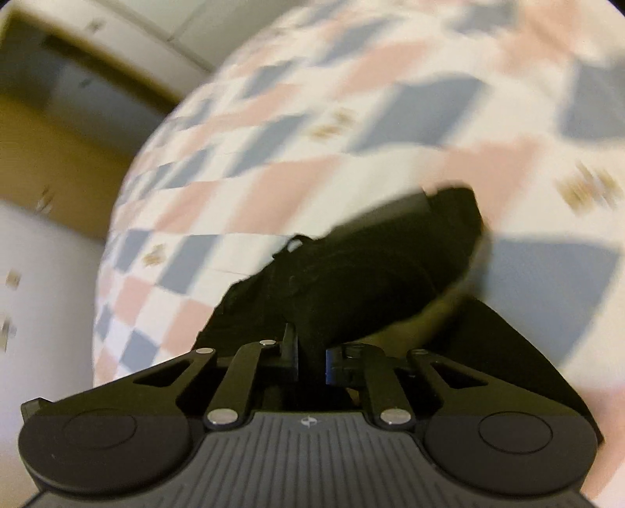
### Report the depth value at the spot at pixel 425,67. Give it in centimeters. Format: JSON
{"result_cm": 32.0}

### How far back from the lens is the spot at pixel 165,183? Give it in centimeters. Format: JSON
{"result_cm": 70.3}

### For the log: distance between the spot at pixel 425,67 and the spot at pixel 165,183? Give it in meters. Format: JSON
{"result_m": 0.681}

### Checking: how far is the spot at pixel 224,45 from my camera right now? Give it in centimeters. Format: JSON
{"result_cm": 136.4}

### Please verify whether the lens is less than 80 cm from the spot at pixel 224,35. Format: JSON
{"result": false}

